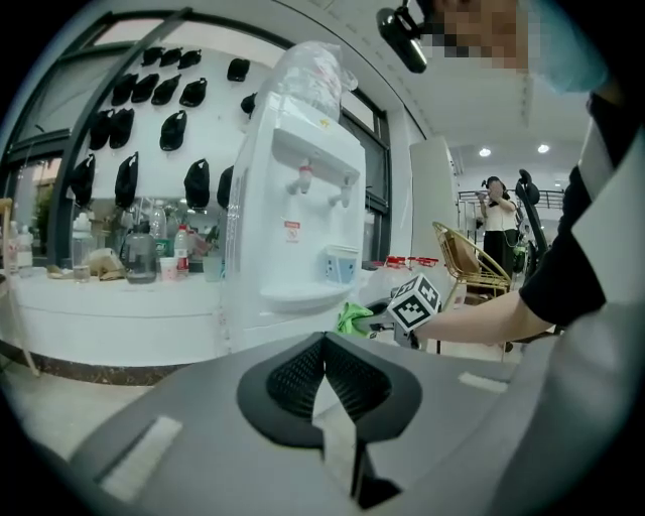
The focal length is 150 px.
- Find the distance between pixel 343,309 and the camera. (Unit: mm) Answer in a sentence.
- That's 366 millimeters.
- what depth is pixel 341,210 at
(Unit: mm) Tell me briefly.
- Maybe 373 millimeters.
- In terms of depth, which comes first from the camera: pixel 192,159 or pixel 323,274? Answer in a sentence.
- I'd say pixel 323,274.
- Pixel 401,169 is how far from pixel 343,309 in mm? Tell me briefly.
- Close to 1833 millimeters.
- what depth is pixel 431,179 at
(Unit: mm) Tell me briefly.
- About 1249 millimeters.
